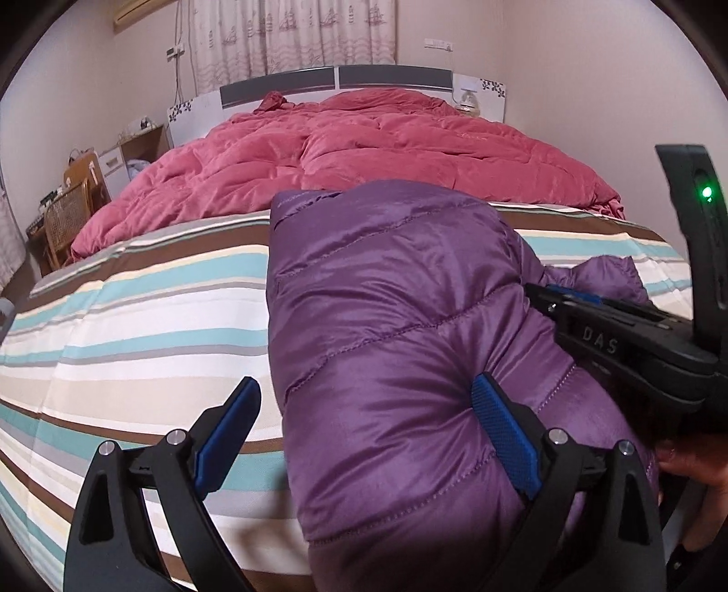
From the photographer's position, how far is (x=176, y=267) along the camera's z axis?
27.3 cm

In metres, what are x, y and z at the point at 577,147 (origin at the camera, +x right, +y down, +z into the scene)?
(1.330, -0.965, 1.132)

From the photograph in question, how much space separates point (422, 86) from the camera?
169.5 centimetres

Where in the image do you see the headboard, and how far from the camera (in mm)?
(336, 82), 1635 mm

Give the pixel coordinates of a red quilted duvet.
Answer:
[364,154]

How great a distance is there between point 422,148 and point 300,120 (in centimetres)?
80.7

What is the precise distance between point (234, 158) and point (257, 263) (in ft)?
1.887

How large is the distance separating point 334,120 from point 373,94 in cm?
76.0

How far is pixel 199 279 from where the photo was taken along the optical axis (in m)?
0.253

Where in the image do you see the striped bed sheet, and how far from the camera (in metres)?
[136,345], 0.192 metres

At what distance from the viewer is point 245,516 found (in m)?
0.110

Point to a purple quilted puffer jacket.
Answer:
(387, 328)

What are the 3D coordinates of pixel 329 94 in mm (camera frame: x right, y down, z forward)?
(-245, -1586, 1679)

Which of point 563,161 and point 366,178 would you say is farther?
point 563,161

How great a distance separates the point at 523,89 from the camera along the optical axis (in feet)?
4.703

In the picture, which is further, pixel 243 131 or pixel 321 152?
pixel 243 131

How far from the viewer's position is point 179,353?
18.9cm

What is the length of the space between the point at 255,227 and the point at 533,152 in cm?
104.0

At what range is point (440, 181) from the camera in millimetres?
575

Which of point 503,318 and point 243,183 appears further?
point 243,183

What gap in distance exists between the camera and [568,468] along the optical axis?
0.165ft

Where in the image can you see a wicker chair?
(68, 218)
